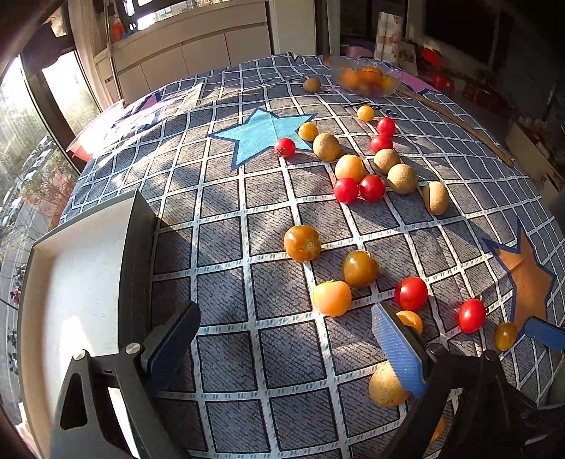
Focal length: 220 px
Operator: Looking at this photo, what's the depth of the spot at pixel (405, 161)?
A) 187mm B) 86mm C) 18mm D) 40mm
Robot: A
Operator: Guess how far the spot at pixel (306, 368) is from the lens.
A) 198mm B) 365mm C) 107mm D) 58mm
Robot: C
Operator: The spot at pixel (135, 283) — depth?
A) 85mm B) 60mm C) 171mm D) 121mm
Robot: D
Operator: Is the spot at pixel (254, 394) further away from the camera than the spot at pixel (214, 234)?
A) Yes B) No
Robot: B
